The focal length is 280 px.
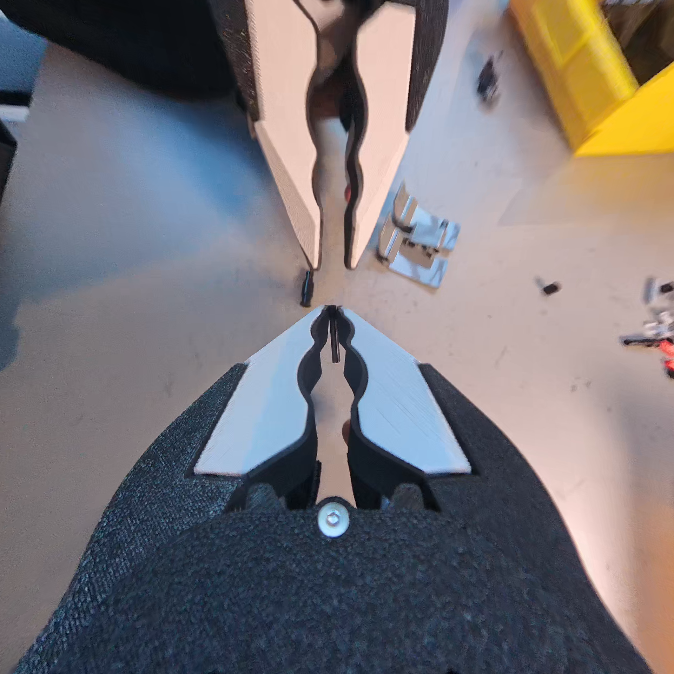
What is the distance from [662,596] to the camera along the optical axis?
0.543 feet

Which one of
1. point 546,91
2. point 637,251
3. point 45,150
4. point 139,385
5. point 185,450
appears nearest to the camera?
point 185,450

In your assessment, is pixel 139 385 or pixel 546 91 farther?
pixel 546 91

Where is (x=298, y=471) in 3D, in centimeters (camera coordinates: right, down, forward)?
(-1.0, 3.4, 7.2)

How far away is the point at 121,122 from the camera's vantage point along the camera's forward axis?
0.626 feet

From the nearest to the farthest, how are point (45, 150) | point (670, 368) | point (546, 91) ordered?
point (45, 150), point (670, 368), point (546, 91)

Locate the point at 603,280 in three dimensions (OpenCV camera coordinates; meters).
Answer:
(0.205, -0.044, 0.218)

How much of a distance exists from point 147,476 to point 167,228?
0.544 ft

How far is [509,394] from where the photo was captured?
7.24 inches

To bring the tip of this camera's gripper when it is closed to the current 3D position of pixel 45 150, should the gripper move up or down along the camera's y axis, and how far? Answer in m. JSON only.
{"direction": "up", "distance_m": 0.103}

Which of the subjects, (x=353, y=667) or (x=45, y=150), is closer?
(x=353, y=667)

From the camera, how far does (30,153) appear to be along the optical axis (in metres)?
0.176

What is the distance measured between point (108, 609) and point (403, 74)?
18.1 centimetres

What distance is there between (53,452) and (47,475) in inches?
0.42

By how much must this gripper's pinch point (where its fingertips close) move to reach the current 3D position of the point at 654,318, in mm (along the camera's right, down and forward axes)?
(242, 0, 63)

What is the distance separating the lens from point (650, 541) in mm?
173

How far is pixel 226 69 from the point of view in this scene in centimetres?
20.1

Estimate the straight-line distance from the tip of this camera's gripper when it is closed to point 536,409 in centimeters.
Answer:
14.7

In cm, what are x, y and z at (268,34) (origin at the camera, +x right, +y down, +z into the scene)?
(-2.6, -11.3, 10.6)

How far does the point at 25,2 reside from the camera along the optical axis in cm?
18.5

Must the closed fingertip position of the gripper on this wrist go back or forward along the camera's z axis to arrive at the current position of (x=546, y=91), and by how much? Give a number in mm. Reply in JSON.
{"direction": "forward", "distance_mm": 106}

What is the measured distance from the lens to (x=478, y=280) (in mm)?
202

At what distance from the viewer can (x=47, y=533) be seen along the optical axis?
0.132m

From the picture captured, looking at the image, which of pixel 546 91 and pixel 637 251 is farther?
pixel 546 91

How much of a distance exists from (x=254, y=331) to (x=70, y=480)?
0.374ft

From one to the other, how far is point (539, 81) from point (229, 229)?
31.8 centimetres

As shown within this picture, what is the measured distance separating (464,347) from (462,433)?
12.8 centimetres
